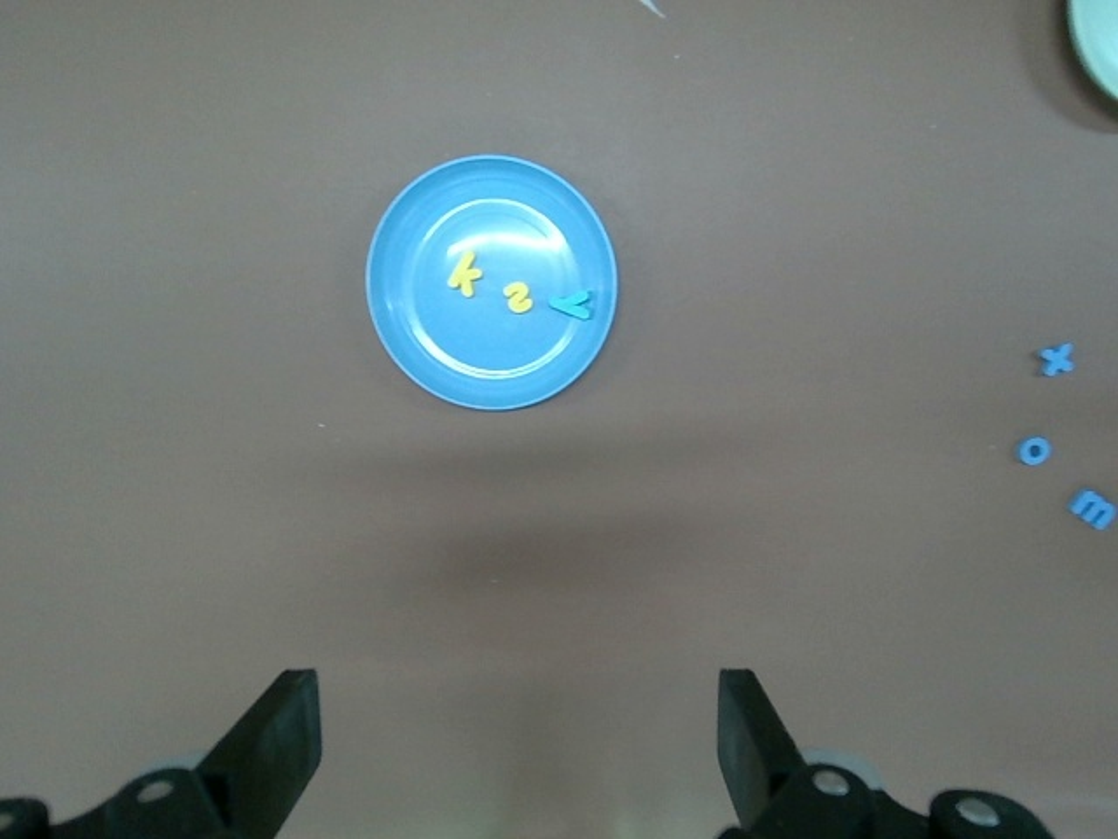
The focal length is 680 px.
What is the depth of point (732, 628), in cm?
62.0
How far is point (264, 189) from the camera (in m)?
0.542
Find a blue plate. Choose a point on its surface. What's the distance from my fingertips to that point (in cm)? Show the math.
Where the fingertips would meet: pixel (522, 683), depth ≈ 16.4 cm
Blue plate: pixel (491, 278), depth ≈ 55.3 cm
Forward = object depth − fingertip depth = 55.3 − 16.4 = 38.9 cm
Right of the fingertips ≈ -4.9 cm
Down from the fingertips ≈ -18.3 cm
Straight-line distance = √(forward² + right² + down²) = √(38.9² + (-4.9)² + (-18.3)²) = 43.3 cm
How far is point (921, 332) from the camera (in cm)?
57.3
